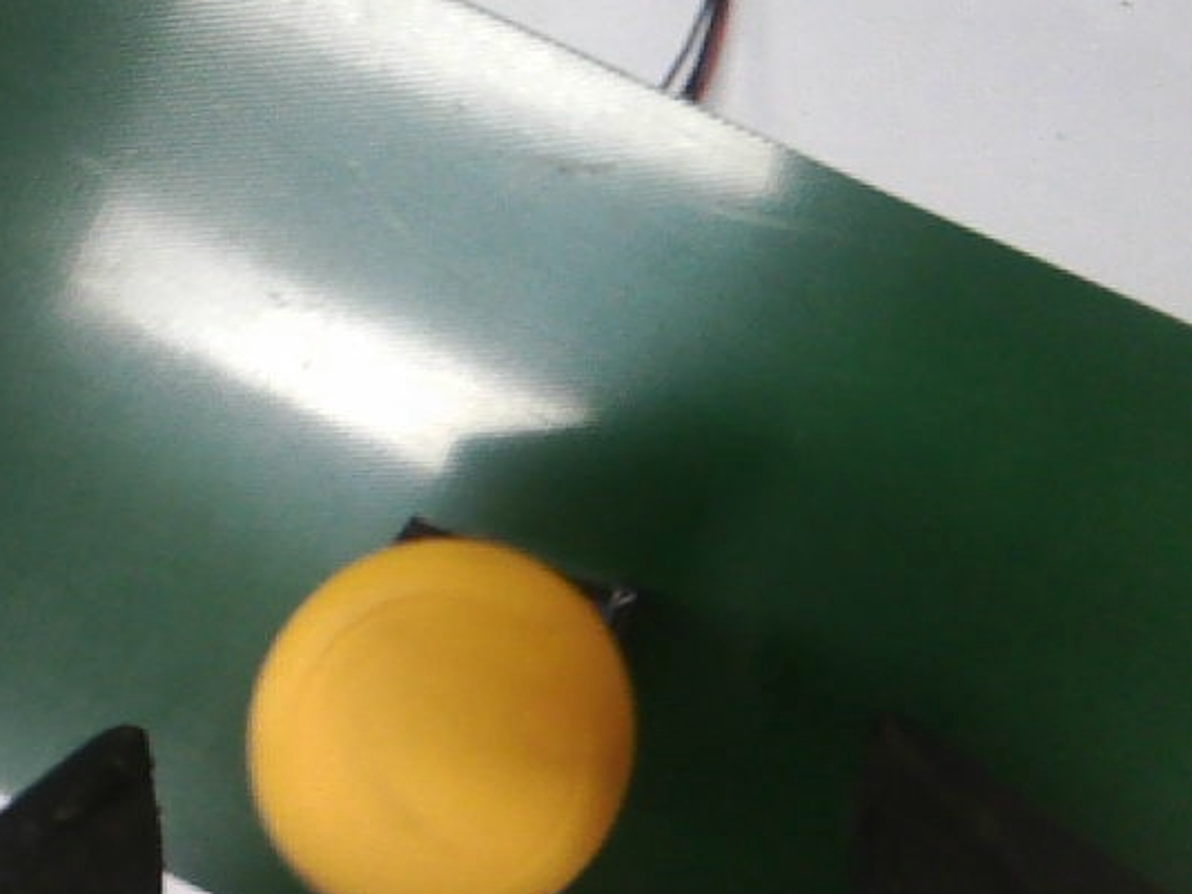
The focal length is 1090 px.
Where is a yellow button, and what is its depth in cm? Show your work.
Location: (446, 739)
Opposite edges: (250, 737), (633, 737)
Size in pixels = 633 - 250 = 383 px
Physical size ≈ 3.9 cm
Distance = focal length · physical size / size in pixels = 1090 · 3.9 / 383 = 11.1 cm
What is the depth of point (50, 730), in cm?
18.5
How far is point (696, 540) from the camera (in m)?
0.177
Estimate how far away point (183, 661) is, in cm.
18.3
